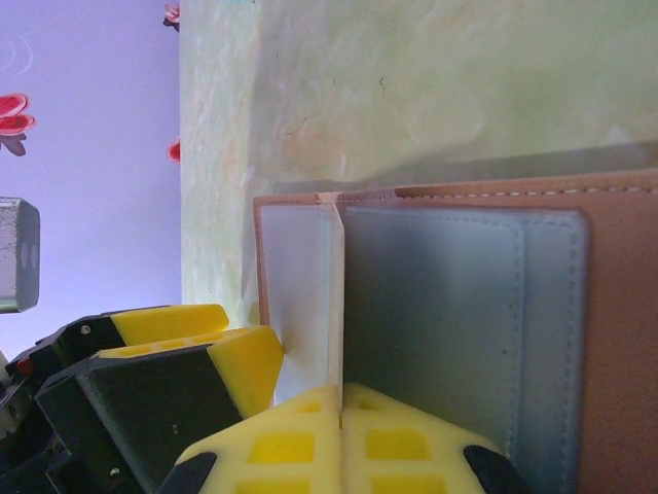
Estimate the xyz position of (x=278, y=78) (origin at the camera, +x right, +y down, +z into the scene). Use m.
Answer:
(-0.024, -0.075, 0.178)

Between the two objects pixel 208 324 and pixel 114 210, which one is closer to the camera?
pixel 208 324

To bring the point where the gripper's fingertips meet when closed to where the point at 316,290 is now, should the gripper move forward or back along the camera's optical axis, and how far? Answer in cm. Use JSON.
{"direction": "forward", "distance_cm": 4.4}

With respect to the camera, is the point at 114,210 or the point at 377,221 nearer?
the point at 377,221

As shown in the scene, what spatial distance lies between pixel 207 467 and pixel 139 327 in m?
0.190

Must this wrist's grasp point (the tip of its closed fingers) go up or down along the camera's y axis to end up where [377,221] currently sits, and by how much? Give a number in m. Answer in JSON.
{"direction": "up", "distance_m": 0.043}

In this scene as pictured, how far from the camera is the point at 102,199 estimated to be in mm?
525

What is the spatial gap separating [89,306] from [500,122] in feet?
1.952

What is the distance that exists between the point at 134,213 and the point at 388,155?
0.523 metres

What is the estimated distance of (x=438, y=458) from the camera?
61mm

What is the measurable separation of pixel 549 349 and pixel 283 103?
14.5cm

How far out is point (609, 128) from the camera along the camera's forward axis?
5.7 centimetres

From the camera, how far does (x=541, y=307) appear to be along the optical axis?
0.210 feet

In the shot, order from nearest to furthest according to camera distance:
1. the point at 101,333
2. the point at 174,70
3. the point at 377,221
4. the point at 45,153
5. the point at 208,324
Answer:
the point at 377,221 < the point at 101,333 < the point at 208,324 < the point at 45,153 < the point at 174,70

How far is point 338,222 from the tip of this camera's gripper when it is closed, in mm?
52

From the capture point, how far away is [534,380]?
0.066 meters

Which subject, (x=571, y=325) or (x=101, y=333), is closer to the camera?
(x=571, y=325)

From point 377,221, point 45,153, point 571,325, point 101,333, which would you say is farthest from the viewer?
point 45,153

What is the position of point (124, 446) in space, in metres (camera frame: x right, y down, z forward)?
(-0.060, 0.057, 0.114)

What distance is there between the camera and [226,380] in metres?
0.129

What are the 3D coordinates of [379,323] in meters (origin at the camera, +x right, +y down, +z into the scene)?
(0.013, 0.020, 0.105)

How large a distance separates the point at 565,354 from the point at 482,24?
0.062 m

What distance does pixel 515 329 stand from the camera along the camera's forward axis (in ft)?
0.225

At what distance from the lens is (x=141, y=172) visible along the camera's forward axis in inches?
21.29

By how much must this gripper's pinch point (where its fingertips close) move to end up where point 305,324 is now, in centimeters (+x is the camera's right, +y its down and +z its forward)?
(-1.1, -0.9, 5.3)

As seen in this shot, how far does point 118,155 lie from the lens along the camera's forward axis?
0.527 metres
